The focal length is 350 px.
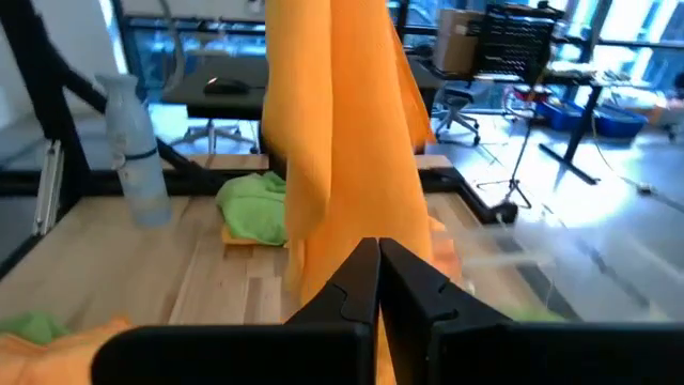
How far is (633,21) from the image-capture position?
380.2 centimetres

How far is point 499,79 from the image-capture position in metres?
2.359

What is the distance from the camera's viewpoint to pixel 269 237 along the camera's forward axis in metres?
0.534

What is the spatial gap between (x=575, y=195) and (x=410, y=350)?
10.095 ft

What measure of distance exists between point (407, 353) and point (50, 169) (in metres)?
0.706

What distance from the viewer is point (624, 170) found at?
3.017 meters

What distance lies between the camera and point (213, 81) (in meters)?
1.012

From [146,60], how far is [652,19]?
5269 mm

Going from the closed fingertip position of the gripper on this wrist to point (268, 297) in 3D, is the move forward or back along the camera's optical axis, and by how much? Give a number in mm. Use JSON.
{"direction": "forward", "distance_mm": 351}

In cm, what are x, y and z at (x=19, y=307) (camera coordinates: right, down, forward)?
(-40.1, 13.8, 41.7)

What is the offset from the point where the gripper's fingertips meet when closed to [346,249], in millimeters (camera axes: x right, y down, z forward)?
(-12, 6, 43)

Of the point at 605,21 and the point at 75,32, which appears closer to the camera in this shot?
the point at 75,32

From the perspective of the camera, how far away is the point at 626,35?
12.699ft

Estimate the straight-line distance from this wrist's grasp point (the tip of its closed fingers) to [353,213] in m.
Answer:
0.043

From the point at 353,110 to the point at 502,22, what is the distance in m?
2.474

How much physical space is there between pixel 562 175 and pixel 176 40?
3383mm

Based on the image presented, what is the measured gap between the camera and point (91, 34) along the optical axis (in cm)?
275.1

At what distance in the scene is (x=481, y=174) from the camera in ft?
9.261

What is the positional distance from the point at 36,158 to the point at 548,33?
12.166ft

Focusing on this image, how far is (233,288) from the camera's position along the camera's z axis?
468 mm

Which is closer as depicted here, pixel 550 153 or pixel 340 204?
pixel 340 204

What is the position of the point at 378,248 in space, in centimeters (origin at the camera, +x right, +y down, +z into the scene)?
(0.8, 1.5, 9.6)

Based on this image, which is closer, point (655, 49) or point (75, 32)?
point (75, 32)

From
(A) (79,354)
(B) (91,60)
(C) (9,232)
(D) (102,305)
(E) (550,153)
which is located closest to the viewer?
(A) (79,354)

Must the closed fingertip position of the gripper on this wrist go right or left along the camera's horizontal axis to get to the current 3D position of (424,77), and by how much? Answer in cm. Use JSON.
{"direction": "right", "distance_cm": 22.0}

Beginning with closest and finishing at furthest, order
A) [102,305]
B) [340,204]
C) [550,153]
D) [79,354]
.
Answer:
[340,204] → [79,354] → [102,305] → [550,153]

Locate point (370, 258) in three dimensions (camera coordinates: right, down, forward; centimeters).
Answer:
(0.5, 1.6, 8.8)
